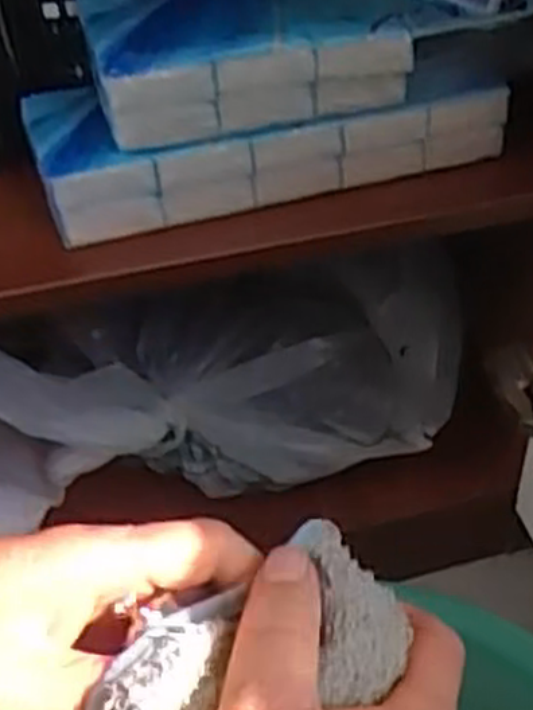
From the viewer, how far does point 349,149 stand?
1.919 ft

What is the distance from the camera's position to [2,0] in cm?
57.2

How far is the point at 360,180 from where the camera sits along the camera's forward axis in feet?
1.981

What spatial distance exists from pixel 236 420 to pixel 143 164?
22.4 cm

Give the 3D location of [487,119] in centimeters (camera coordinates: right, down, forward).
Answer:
(12.7, -13.2, 60.2)

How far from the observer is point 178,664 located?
25.9 cm

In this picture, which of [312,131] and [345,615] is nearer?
[345,615]

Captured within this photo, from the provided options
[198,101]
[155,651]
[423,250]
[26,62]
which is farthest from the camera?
[423,250]

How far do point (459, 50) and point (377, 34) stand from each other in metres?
0.057

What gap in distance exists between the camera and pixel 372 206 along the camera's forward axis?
1.943 ft

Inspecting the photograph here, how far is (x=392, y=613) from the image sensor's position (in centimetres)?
27.8

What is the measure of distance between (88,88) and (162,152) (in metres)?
0.072

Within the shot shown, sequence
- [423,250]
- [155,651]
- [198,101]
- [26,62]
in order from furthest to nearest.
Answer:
[423,250] > [26,62] > [198,101] > [155,651]

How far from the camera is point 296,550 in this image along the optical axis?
11.10 inches

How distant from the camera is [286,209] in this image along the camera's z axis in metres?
0.592

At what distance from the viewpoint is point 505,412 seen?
736 mm

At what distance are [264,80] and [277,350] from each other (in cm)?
23.7

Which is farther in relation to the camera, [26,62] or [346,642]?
[26,62]

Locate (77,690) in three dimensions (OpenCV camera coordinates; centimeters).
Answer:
(-4.9, 8.6, 26.0)

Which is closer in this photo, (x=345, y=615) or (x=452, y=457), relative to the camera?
(x=345, y=615)

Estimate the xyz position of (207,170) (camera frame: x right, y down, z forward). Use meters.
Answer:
(-0.028, -0.094, 0.570)

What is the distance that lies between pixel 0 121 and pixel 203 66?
144mm

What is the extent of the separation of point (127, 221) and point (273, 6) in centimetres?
12.9
